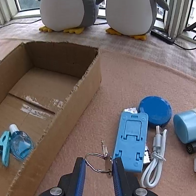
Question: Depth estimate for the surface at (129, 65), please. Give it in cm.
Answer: 29.0 centimeters.

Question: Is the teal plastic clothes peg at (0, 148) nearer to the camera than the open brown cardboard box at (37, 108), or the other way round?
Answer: The teal plastic clothes peg.

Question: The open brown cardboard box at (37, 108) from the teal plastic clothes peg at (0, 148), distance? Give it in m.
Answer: 0.085 meters.

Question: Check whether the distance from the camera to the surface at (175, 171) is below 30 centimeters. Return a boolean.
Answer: True

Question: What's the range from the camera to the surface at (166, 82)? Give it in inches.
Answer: 10.2 inches.

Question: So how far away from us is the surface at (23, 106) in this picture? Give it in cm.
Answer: 23.5 centimeters.

